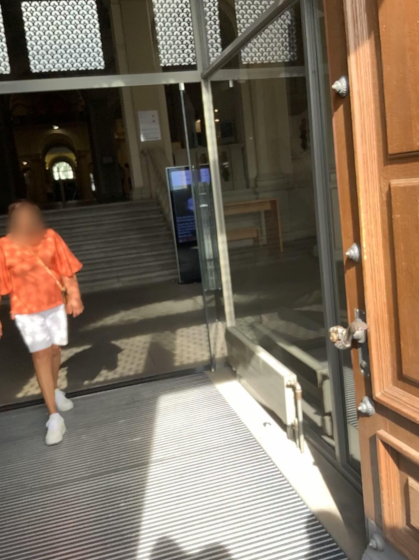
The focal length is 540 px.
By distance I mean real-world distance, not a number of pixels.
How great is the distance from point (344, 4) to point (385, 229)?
0.66 meters

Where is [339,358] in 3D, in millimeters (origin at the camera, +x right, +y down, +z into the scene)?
(646, 388, 2694)

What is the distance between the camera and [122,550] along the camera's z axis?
236 centimetres

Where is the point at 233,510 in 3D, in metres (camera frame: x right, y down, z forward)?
(0.11, 1.06, 2.55)

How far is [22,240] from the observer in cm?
353

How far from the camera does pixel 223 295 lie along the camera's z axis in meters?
4.48

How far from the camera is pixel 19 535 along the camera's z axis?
2.55 meters

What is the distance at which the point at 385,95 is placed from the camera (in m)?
1.46

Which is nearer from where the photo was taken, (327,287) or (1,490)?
(327,287)

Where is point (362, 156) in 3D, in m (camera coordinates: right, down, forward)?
(0.46, -0.37, 1.60)

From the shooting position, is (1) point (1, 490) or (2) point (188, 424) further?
(2) point (188, 424)

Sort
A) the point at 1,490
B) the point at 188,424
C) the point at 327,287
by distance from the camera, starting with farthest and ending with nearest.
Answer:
the point at 188,424 → the point at 1,490 → the point at 327,287

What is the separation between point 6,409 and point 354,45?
364 centimetres

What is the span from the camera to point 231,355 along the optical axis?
4.70 metres

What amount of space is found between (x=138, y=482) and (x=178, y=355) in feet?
6.47

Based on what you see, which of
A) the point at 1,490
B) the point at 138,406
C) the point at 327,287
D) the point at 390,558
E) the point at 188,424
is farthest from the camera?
the point at 138,406

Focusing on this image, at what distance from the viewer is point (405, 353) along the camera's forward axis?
1.58 meters

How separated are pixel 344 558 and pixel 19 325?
240 centimetres

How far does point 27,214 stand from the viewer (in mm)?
3495

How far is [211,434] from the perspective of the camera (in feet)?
10.9

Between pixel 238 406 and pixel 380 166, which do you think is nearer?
pixel 380 166

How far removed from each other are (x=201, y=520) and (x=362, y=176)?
1.73m

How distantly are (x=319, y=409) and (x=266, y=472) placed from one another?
0.62 meters
